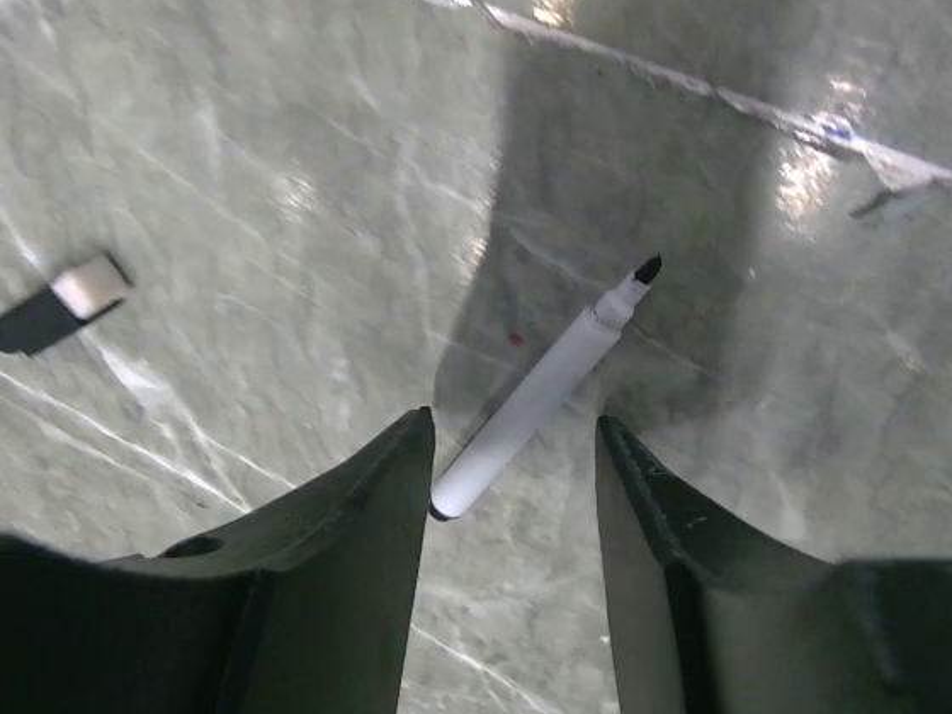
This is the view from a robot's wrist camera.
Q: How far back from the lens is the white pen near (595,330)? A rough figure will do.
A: It's roughly 14 centimetres from the lens.
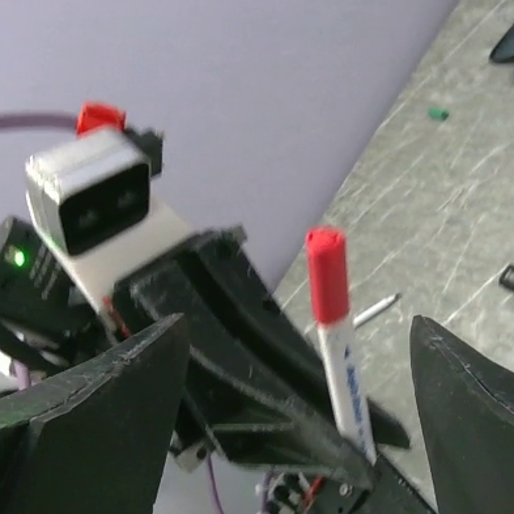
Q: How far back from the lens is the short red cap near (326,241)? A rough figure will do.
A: It's roughly 15 centimetres from the lens.
